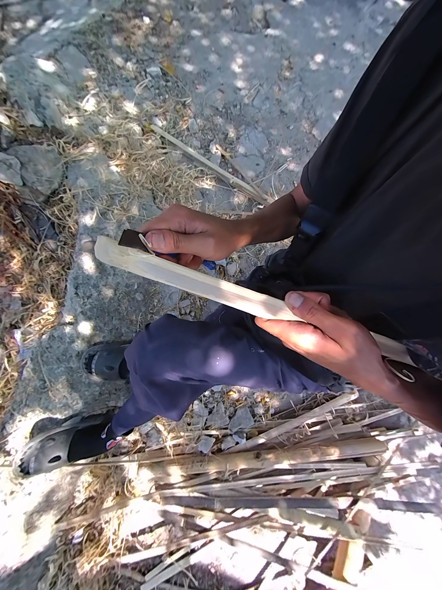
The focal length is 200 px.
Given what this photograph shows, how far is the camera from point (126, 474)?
76.4cm

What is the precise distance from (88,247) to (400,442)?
1448 millimetres

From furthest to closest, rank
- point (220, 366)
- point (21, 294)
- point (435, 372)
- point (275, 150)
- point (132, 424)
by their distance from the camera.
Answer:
1. point (275, 150)
2. point (21, 294)
3. point (132, 424)
4. point (220, 366)
5. point (435, 372)

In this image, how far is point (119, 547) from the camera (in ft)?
2.38

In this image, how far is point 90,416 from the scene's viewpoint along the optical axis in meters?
0.75

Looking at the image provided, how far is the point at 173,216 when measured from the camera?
0.20m

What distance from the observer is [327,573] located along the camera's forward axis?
2.288 ft

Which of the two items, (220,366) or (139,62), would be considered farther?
(139,62)

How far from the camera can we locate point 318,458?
713mm

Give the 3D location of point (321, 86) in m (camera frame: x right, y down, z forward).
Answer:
(0.598, -1.243, 1.169)

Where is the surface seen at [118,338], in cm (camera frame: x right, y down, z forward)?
(-40.9, 17.3, 78.1)

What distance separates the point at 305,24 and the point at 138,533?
2857 millimetres

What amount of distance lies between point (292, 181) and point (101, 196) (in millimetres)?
940

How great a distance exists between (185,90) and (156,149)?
462 millimetres

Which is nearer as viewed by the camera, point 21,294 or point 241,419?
point 241,419

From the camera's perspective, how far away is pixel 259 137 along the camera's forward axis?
1.09 meters

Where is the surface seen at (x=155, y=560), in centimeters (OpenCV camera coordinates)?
(-24.3, 99.3, 73.3)

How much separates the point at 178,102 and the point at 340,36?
1.14 meters

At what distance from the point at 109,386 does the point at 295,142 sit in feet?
5.02

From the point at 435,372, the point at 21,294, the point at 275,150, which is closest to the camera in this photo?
the point at 435,372

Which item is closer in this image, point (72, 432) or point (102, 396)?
point (72, 432)

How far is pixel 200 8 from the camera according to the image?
1.31 metres

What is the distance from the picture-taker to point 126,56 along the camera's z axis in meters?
1.14
